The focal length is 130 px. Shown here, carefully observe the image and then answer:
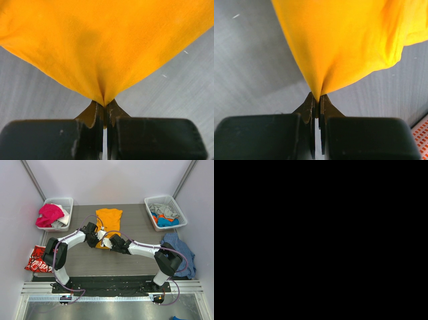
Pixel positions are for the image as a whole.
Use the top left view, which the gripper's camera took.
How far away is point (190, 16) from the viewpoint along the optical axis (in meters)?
0.122

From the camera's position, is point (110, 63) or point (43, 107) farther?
point (43, 107)

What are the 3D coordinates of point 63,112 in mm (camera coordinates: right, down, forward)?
(-61, 45, 184)

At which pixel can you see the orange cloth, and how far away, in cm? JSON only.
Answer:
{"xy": [100, 43], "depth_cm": 13.1}

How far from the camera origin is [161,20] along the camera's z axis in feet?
0.412

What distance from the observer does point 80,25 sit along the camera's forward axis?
4.92 inches

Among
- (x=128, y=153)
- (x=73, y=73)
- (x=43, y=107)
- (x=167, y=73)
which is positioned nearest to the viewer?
(x=128, y=153)

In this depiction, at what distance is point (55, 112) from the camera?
18.3cm

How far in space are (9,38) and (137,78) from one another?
5.15 inches

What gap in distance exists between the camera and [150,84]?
0.536 ft

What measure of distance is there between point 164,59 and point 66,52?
0.336 ft

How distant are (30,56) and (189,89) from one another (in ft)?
0.614

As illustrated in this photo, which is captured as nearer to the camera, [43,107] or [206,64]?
[206,64]

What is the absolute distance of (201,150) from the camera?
0.097ft

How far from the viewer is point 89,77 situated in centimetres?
13.3

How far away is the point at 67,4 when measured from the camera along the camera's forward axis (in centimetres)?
11.7

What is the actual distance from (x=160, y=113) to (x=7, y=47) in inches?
7.74

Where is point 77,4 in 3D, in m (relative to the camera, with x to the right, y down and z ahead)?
(-0.027, -0.069, 0.118)
